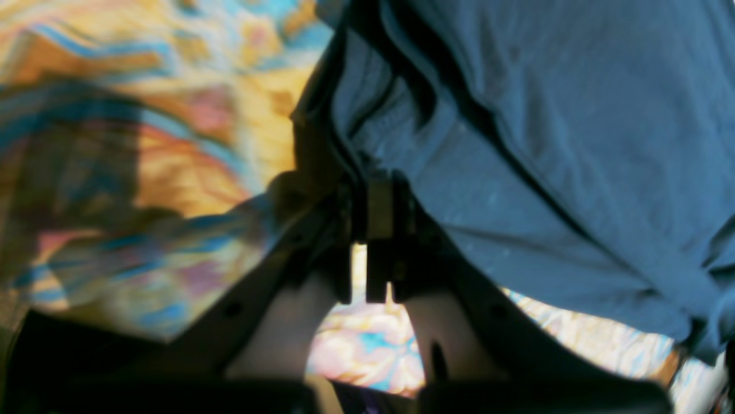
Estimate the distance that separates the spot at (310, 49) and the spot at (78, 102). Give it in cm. 6.6 cm
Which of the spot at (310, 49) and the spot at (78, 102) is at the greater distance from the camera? the spot at (310, 49)
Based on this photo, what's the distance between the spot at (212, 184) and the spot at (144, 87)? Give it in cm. 3.2 cm
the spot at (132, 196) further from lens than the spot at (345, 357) nope
